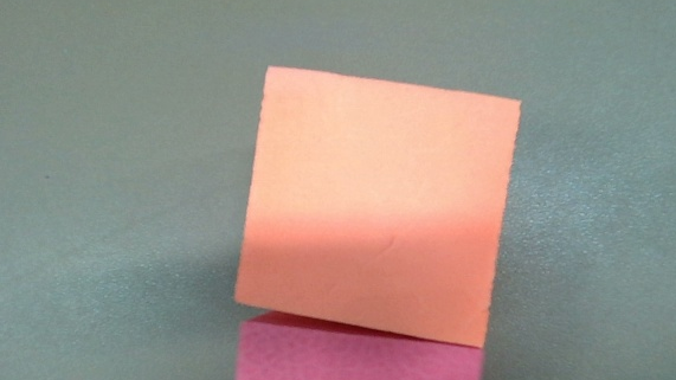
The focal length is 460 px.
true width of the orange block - 0.059 meters
